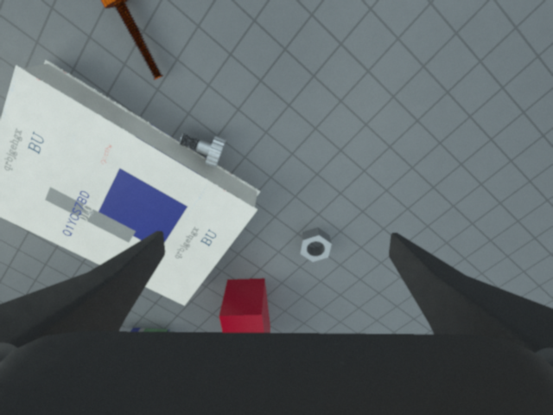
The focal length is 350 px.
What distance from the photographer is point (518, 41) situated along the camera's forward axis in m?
0.236

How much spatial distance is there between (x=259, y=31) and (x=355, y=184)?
0.139 meters

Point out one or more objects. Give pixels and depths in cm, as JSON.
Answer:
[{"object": "nut", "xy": [315, 251], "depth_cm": 32.0}, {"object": "book", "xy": [112, 181], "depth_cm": 26.1}, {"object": "block", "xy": [244, 306], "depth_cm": 31.3}, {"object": "bolt", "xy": [205, 148], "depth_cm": 26.2}]

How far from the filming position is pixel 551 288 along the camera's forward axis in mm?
341

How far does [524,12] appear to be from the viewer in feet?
0.747

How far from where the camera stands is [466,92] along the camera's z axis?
0.253 metres

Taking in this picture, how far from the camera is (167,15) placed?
0.234 meters

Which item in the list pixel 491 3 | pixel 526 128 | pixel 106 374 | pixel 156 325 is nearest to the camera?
pixel 106 374

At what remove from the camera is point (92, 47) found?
0.246 meters

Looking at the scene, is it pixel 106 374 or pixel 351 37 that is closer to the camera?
pixel 106 374

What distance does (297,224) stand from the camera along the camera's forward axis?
0.313 metres

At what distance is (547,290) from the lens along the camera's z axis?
34.2 centimetres

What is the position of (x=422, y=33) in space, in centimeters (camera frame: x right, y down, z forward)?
(10.0, -11.8, 23.5)

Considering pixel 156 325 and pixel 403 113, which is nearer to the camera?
pixel 403 113

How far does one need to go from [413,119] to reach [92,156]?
24.1cm

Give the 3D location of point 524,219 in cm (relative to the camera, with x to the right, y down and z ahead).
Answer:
(21.7, 1.0, 30.4)

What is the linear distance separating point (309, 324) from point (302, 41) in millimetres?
278

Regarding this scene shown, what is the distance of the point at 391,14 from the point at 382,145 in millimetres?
91
